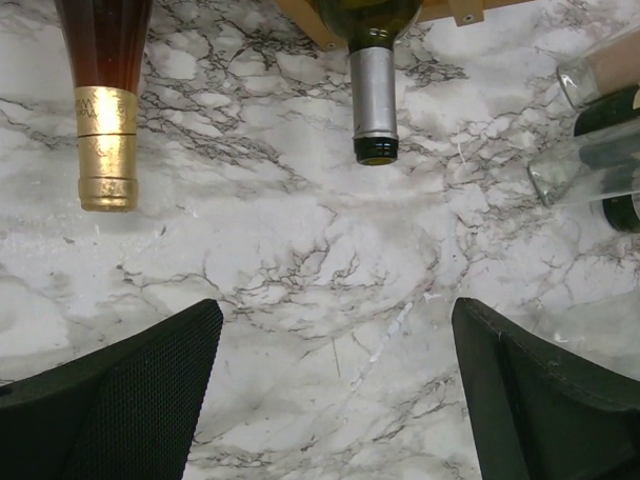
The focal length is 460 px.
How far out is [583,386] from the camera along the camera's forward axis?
0.237ft

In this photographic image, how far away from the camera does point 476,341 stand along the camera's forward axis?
4.80 inches

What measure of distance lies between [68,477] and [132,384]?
0.021 metres

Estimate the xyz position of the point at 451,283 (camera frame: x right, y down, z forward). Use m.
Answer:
(0.117, 0.039, 0.396)

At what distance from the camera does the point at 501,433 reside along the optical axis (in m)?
0.101

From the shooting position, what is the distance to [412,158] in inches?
15.42

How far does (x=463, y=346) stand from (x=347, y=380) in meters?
0.233

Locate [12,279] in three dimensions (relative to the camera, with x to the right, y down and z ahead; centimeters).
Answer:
(-18.2, 2.4, 28.4)

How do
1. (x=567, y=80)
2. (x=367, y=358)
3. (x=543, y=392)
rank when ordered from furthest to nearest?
(x=567, y=80)
(x=367, y=358)
(x=543, y=392)

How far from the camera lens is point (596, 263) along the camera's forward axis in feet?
1.531

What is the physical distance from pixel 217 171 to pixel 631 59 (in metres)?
0.429

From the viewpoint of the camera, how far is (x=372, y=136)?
27.8 cm

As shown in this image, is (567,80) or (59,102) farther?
(567,80)

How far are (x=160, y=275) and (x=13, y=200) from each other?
0.094 metres

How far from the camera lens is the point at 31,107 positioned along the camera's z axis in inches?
11.62

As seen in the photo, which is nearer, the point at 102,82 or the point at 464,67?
the point at 102,82

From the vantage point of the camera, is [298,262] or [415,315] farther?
[415,315]

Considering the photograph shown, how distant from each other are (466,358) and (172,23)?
1.010 ft

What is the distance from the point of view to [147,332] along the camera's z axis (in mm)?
111

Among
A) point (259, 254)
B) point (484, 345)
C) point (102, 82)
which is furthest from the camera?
point (259, 254)

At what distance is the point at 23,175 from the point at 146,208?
0.071 meters

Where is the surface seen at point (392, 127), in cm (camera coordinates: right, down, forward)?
(4.5, -6.9, 28.1)

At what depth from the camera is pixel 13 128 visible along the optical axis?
29.1 cm
